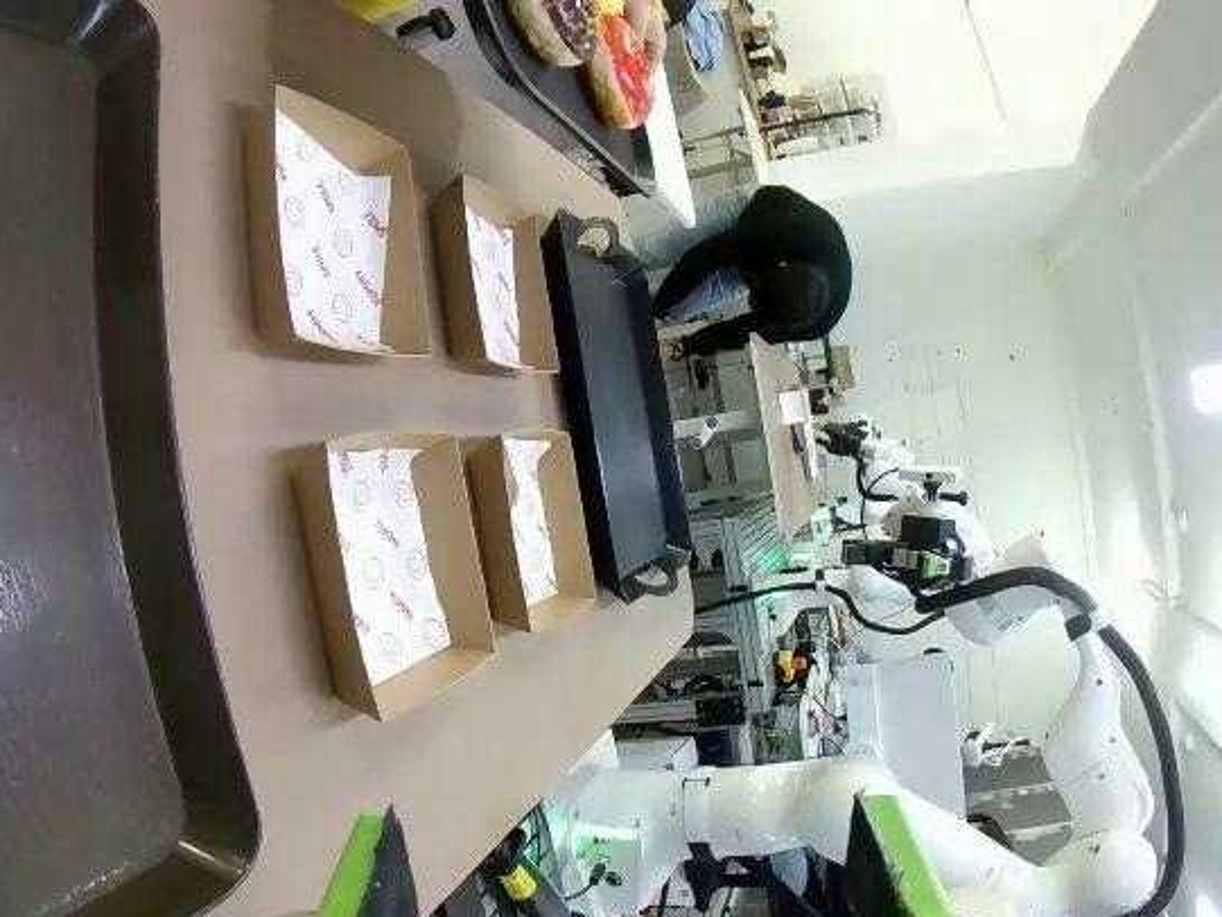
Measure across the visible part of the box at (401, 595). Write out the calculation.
True size ≈ 15.5 cm
Edge pixels: (370, 433), (422, 704)
Apparent size = sqrt((422 - 370)^2 + (704 - 433)^2) = 276 px
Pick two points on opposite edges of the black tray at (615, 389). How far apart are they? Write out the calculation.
True size ≈ 41.0 cm
Edge pixels: (587, 222), (649, 592)
Apparent size = sqrt((649 - 587)^2 + (592 - 222)^2) = 375 px
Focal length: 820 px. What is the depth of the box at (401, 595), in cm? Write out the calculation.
Depth = focal length * true size / apparent size = 820 * 15.5 / 276 = 46.1 cm
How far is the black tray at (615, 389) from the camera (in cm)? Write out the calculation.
Depth = focal length * true size / apparent size = 820 * 41.0 / 375 = 89.7 cm
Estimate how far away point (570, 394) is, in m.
0.74
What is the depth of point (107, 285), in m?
0.27
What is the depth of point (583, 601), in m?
0.68
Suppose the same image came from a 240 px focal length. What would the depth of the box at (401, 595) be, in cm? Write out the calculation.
Depth = focal length * true size / apparent size = 240 * 15.5 / 276 = 13.5 cm
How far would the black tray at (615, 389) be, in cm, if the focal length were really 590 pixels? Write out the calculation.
Depth = focal length * true size / apparent size = 590 * 41.0 / 375 = 64.5 cm
